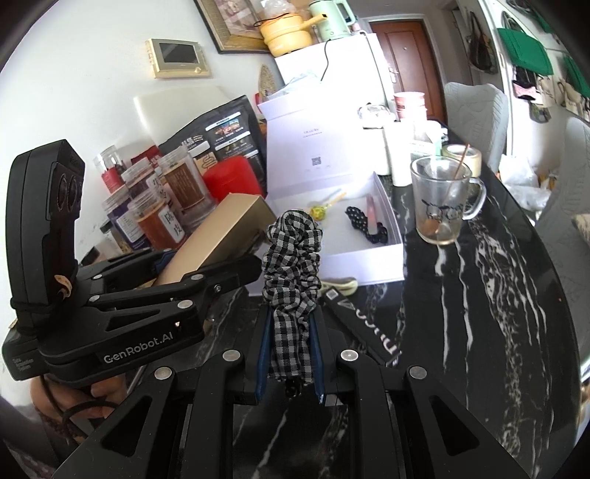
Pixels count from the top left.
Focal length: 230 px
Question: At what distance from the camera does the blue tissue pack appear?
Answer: I don't see the blue tissue pack anywhere in the frame.

Question: Give me the depth of the checked scrunchie.
Answer: 0.117 m or so.

Question: Locate the mug with one point.
Answer: (441,200)

